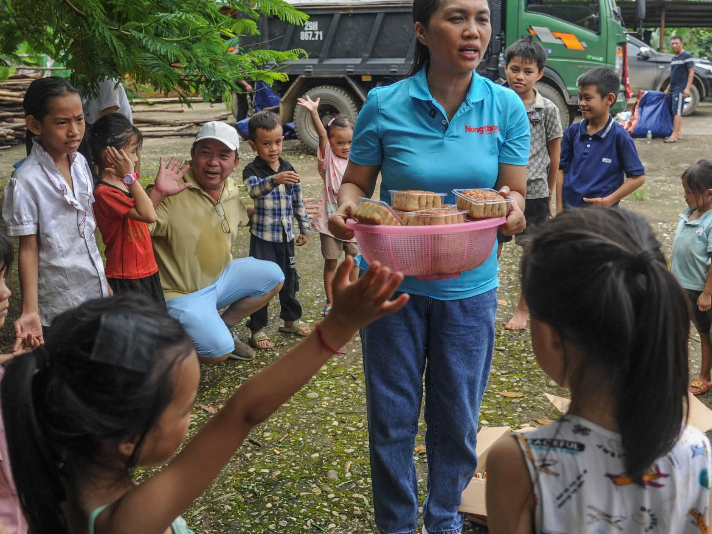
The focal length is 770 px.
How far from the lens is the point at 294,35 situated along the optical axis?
12240mm

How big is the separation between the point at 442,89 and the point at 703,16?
741 inches

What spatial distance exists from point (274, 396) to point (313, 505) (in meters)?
1.93

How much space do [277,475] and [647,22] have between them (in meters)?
18.2

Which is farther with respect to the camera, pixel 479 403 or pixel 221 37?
pixel 221 37

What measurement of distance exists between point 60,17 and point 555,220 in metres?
2.63

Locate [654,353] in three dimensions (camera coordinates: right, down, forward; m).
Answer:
(0.49, 0.14, 1.24)

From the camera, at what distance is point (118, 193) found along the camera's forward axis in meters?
3.75

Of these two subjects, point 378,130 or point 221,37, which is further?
point 221,37

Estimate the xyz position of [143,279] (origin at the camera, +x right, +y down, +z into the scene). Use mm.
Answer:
(-1038, 60, 3906)

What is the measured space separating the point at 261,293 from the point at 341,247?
1.25m

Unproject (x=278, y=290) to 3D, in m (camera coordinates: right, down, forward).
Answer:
(-0.46, 0.14, 4.69)

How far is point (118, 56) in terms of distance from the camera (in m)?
3.31

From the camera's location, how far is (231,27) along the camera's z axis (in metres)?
3.95

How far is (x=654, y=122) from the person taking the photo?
39.5 ft

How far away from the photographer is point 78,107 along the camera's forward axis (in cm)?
332

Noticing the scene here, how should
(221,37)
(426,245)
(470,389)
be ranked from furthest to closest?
(221,37) > (470,389) > (426,245)

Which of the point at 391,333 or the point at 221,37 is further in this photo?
the point at 221,37

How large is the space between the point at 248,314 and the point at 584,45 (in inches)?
356

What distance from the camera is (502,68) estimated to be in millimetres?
11667

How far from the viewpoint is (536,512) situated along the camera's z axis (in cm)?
132

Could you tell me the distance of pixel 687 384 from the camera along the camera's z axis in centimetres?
131

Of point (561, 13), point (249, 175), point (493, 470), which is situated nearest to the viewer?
point (493, 470)
